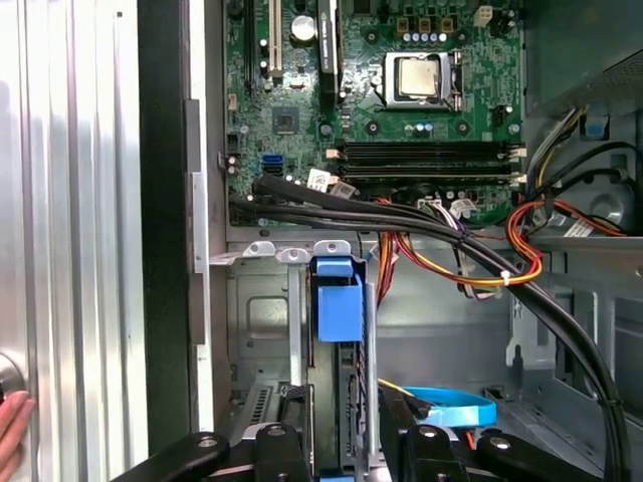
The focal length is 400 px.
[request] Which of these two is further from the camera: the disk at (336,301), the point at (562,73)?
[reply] point at (562,73)
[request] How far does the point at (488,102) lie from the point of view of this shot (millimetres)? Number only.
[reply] 328
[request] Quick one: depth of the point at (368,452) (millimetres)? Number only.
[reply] 198
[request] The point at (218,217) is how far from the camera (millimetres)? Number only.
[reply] 307
